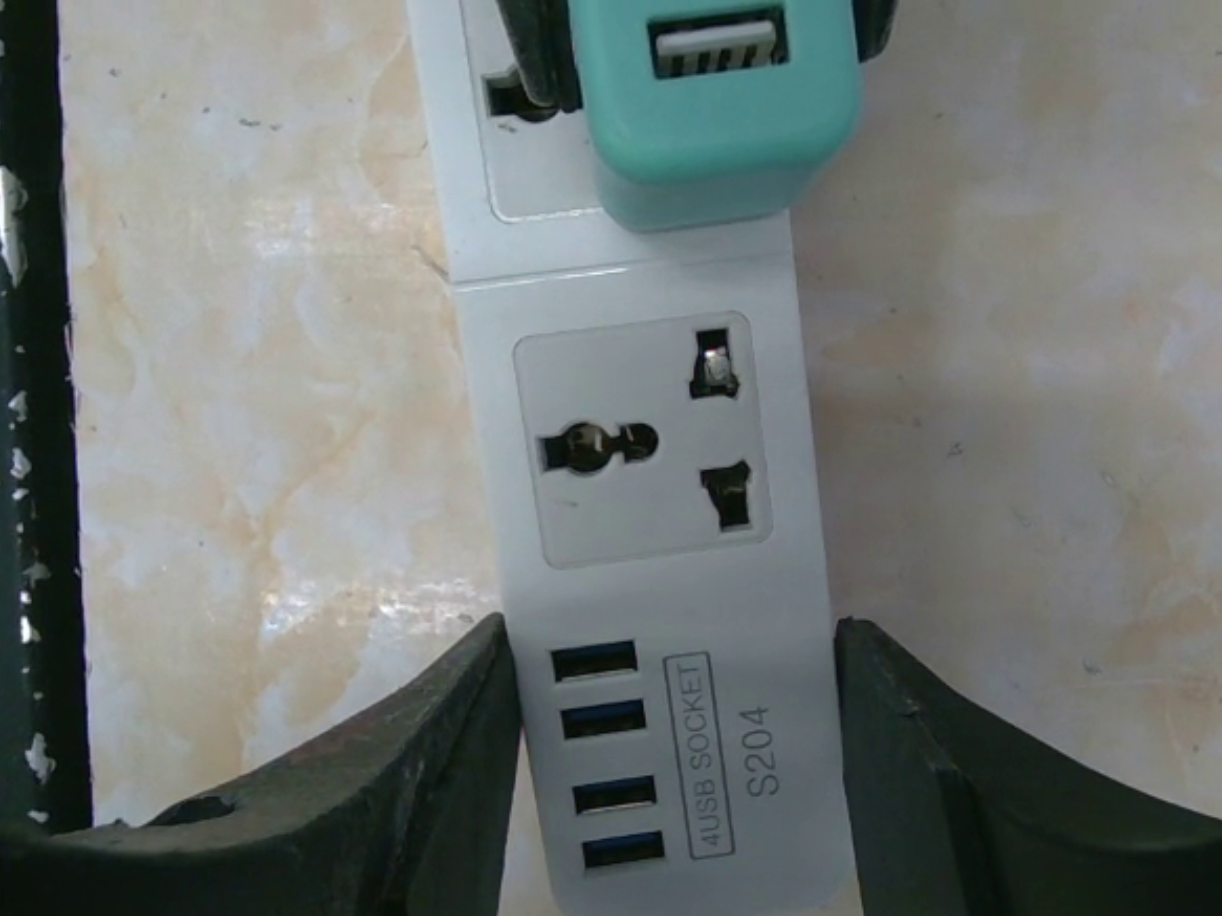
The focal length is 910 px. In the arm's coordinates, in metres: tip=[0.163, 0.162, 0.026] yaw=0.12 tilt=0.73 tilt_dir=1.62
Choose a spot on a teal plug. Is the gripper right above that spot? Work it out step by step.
Teal plug: pixel (717, 78)
Where the gripper would land: (691, 634)
Offset right in the picture ≈ 0.000 m
Offset up in the picture ≈ 0.068 m
Picture right, in the arm's axes = (cos(yaw), sin(yaw)) = (cos(0.12), sin(0.12)) = (0.993, 0.120)
Picture up, in the arm's axes = (-sin(yaw), cos(yaw)) = (-0.120, 0.993)
Move = offset right · picture right + offset up · picture up = 0.000 · (0.993, 0.120) + 0.068 · (-0.120, 0.993) = (-0.008, 0.068) m
Goal = tip + move = (0.163, 0.162) + (-0.008, 0.068) = (0.155, 0.230) m
Distance to move = √((-0.008)² + 0.068²) = 0.068 m
Lined up (within 0.02 m)? 0.068 ≥ 0.02, so no
